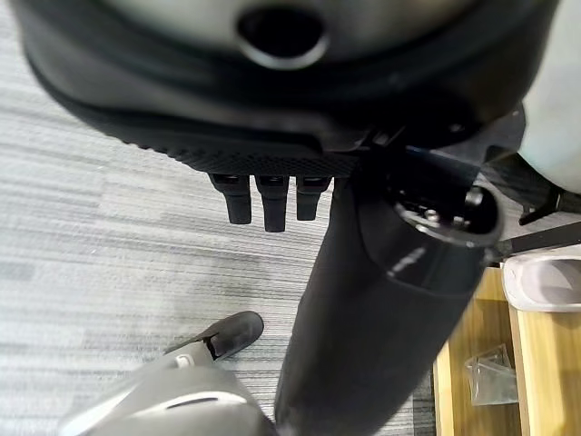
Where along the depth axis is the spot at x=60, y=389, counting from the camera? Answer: about 46.9 centimeters
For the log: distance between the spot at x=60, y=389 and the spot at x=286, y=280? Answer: about 43.9 centimeters
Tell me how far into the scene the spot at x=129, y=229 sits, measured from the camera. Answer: about 54.2 centimeters
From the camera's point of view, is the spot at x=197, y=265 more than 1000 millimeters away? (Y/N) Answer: N
